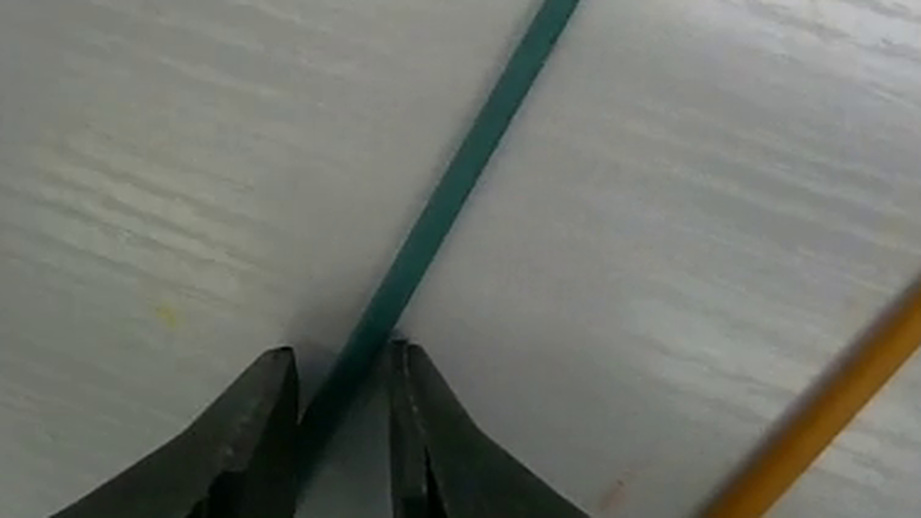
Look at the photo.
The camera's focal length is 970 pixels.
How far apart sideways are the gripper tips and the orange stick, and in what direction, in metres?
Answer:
Right 0.082 m
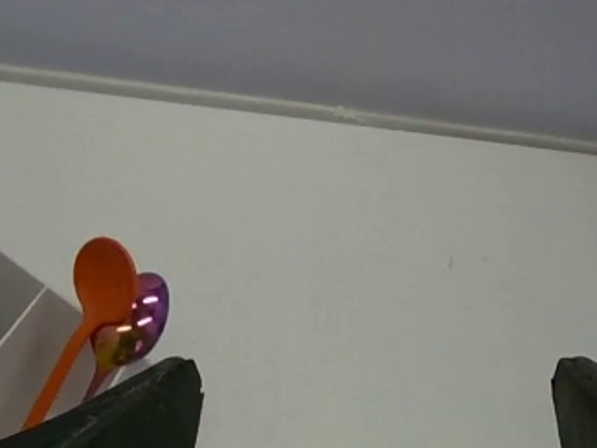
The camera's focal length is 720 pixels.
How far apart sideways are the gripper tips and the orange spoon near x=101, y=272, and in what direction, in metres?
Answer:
Left 0.144 m
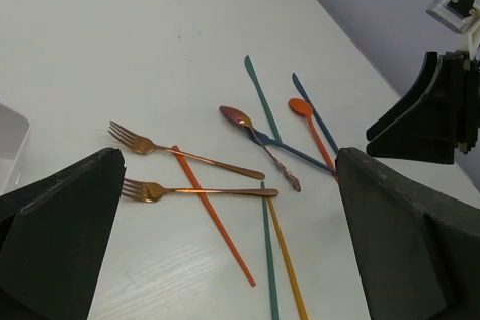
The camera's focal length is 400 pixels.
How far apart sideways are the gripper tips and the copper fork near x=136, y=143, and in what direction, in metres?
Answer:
Left 0.121 m
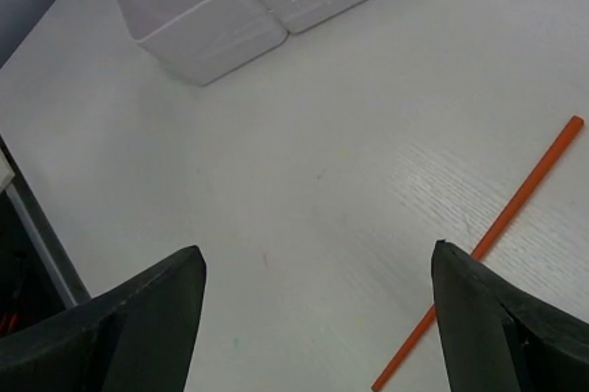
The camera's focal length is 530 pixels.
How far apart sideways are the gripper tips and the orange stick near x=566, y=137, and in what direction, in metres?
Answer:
Right 0.132 m
